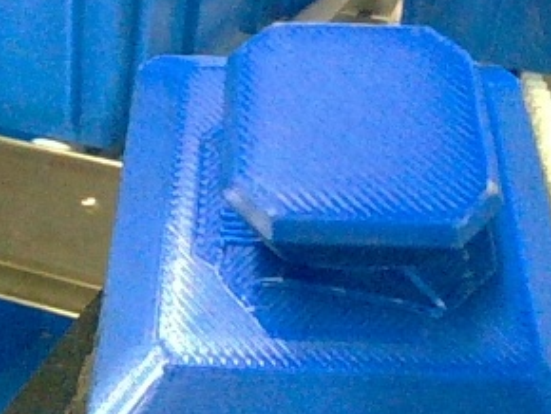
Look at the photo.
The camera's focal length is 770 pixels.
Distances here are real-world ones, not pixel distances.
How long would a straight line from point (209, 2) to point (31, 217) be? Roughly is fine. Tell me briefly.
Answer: ~0.23 metres
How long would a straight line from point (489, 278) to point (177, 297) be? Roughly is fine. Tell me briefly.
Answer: ~0.03 metres
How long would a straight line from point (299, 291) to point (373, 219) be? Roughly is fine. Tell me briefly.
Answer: ~0.01 metres
